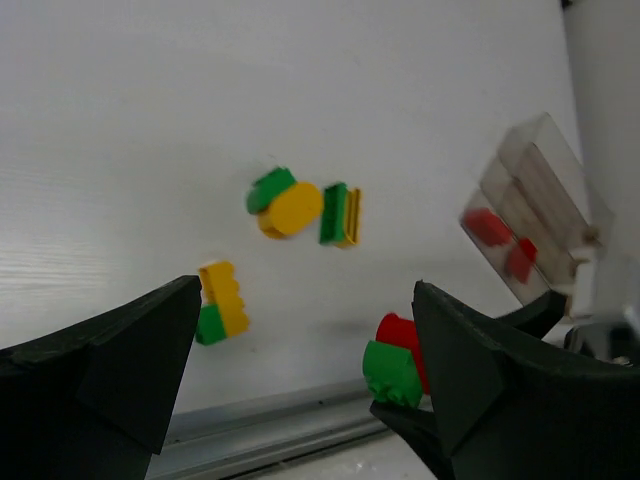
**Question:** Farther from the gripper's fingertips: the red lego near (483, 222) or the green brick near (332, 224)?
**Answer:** the red lego

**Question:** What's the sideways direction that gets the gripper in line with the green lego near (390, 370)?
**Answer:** right

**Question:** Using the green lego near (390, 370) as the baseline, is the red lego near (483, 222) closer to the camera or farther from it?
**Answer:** farther

